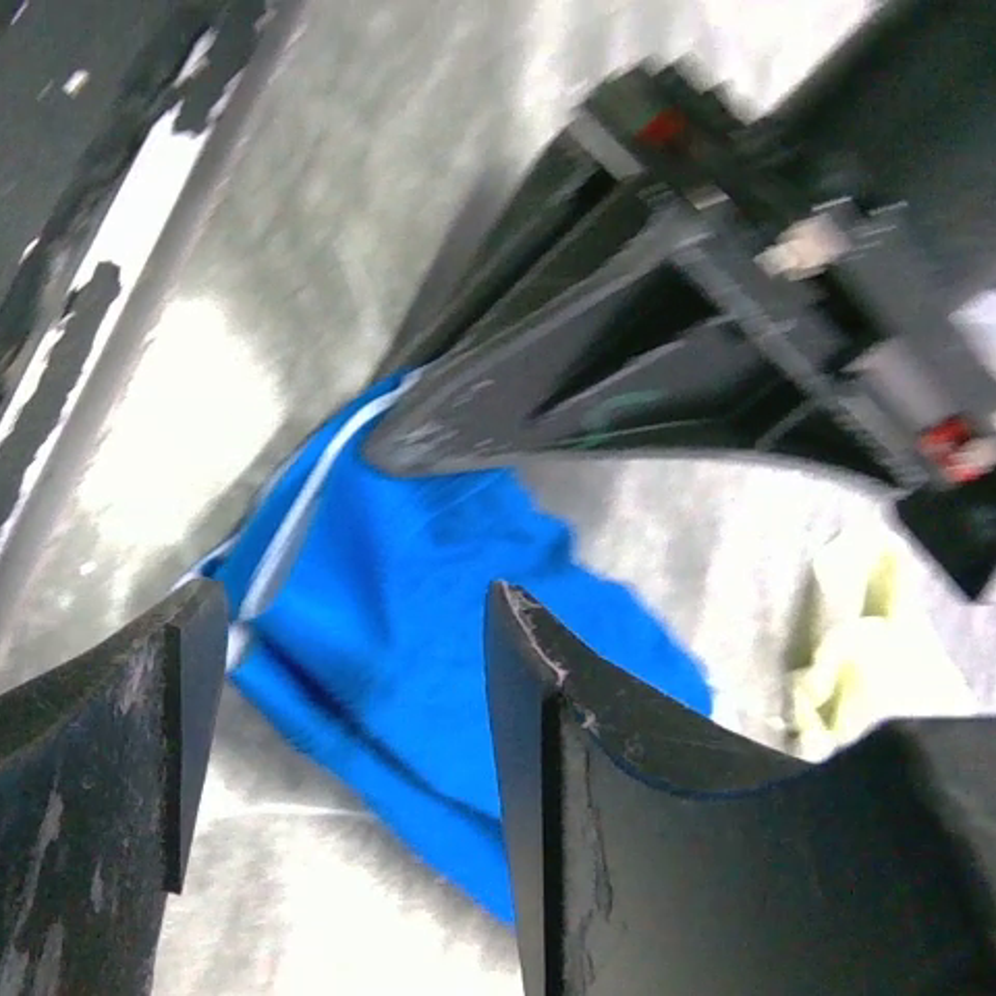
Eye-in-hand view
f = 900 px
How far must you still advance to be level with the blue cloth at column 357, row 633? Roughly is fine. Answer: 2 cm
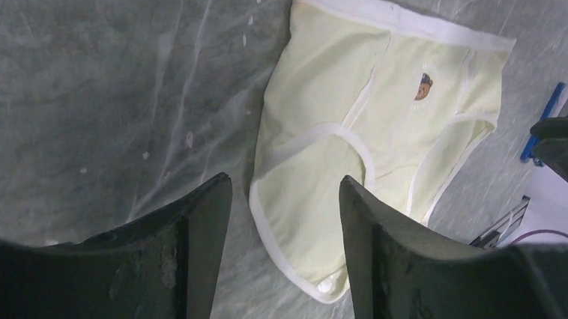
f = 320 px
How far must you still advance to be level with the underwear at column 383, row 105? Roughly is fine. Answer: 9 cm
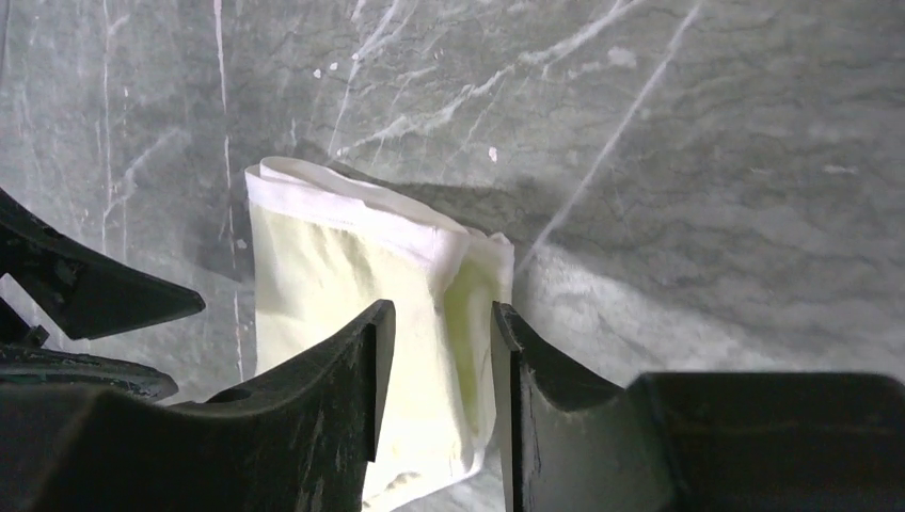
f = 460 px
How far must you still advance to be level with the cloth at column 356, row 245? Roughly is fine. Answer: 6 cm
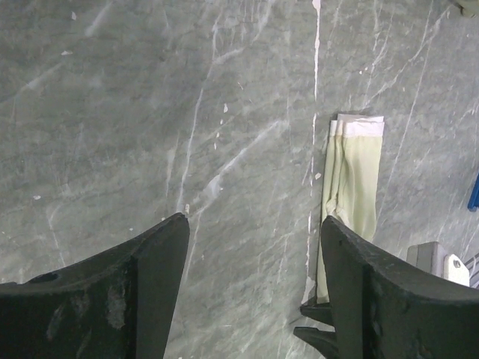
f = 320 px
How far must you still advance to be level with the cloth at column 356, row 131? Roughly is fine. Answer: 17 cm
